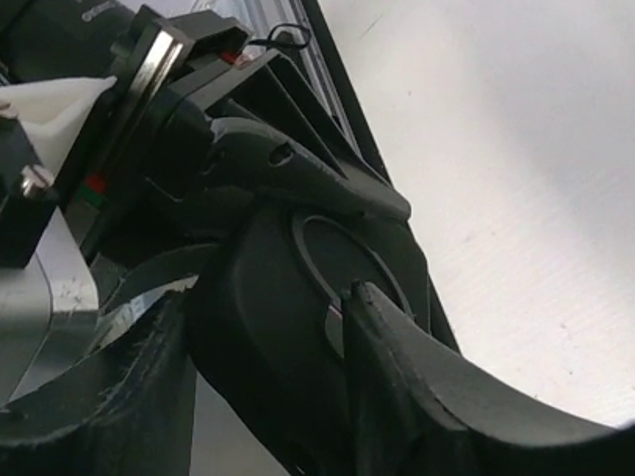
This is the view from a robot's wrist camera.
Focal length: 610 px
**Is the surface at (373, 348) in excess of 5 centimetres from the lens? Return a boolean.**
True

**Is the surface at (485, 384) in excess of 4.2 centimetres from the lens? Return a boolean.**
True

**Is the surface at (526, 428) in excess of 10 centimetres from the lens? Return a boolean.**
False

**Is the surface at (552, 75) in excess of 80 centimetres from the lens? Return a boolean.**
False

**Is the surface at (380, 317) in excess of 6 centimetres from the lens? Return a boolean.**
True

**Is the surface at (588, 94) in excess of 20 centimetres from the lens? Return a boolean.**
True

